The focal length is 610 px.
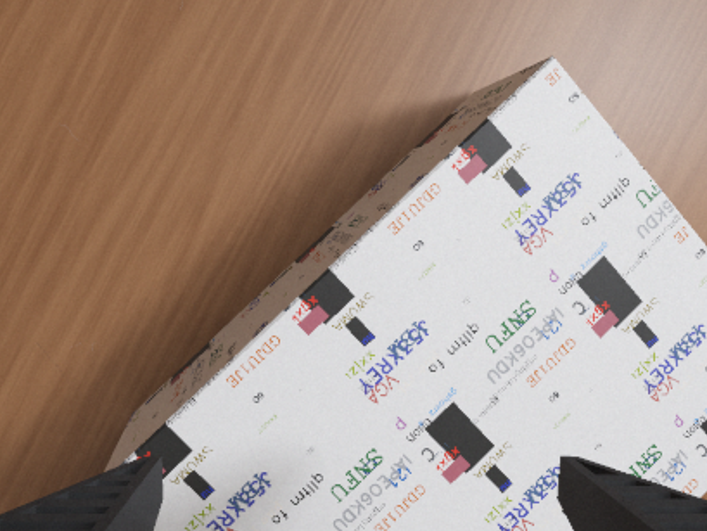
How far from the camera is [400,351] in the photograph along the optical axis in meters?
0.173

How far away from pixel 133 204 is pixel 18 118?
4.8 centimetres

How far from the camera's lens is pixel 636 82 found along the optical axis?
0.793 ft

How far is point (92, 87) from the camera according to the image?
20.4cm

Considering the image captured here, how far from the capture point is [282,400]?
16.8 centimetres

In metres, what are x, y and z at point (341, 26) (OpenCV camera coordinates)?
(-0.005, -0.086, 0.218)

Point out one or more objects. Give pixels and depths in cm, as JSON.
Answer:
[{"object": "box", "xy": [465, 358], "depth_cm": 17.7}]

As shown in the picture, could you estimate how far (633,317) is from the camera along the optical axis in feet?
0.607

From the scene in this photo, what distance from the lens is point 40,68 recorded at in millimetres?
200

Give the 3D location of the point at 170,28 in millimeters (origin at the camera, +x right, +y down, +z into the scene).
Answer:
(-64, -83, 207)

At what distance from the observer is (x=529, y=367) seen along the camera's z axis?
181 millimetres

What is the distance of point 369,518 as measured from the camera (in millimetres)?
176
